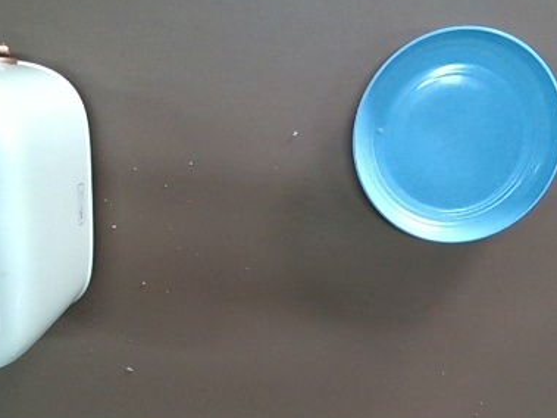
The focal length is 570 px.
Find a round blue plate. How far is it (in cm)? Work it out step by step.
Pixel: (459, 131)
Endpoints: (459, 27), (459, 242)
Size in pixels = 242 - 27 = 215 px
Real size: about 19.6 cm
Depth = focal length * real size / size in pixels = 570 * 19.6 / 215 = 52.0 cm
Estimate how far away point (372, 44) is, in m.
0.517
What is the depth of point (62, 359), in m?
0.604
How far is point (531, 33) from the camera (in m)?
0.520
